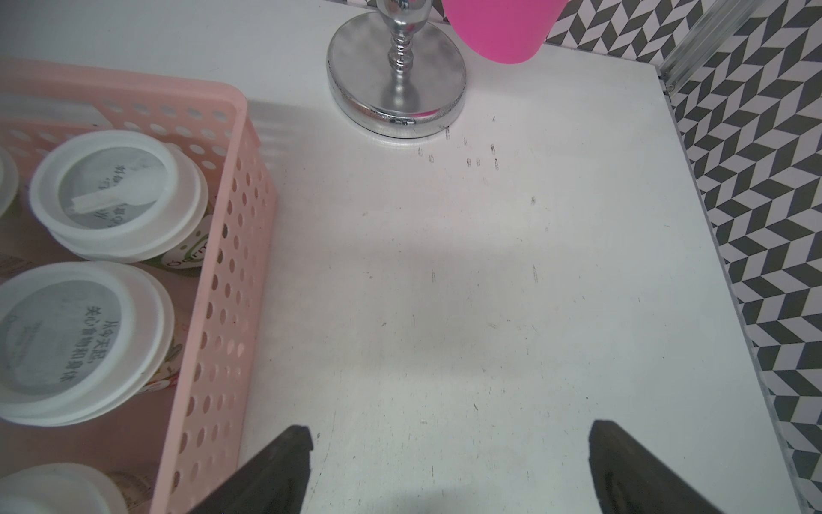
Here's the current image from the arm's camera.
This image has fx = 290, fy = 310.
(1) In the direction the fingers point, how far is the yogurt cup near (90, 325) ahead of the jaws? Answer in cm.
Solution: Approx. 5.3cm.
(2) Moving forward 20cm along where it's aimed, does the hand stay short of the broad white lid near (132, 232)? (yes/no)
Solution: No.
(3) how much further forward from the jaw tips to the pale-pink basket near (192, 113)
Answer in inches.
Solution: Approx. 5.7in.
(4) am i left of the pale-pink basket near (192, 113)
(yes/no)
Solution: No.
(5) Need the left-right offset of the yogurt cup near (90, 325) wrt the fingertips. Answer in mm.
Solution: 175mm left.
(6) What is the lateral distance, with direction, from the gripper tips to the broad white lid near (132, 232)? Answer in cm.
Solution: 16.2cm left.
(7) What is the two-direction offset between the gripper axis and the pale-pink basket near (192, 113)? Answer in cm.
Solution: 16.0cm left, then 8.9cm up.
